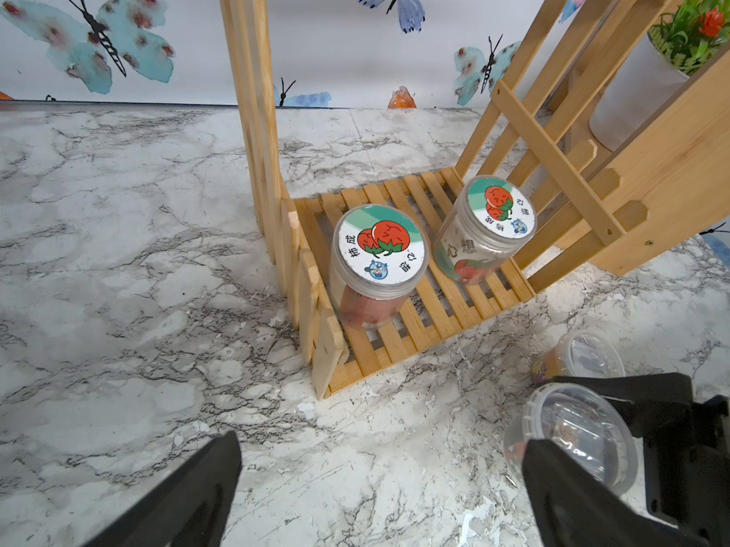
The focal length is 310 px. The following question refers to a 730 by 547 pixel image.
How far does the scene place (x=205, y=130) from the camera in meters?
0.42

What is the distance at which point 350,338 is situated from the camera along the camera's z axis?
0.31m

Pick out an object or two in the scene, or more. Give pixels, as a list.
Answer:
- clear cup [569, 436]

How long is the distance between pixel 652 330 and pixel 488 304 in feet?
0.90

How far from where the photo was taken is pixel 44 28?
35.2 cm

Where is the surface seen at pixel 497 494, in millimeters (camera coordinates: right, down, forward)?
(128, 199, 286)

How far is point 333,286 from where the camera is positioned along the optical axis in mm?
283

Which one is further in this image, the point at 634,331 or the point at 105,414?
the point at 634,331

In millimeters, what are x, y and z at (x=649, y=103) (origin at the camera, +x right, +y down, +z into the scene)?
(381, -214, 394)

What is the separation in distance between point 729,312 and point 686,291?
80 millimetres

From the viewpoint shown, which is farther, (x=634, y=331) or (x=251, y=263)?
(x=634, y=331)

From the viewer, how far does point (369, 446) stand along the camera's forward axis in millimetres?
285

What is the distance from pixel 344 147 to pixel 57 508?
0.45 m

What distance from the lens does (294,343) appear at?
1.030 feet

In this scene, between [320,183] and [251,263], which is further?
[320,183]

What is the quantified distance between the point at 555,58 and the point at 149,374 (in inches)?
18.09

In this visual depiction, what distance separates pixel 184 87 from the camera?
0.43 metres

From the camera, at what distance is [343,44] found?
0.44 metres
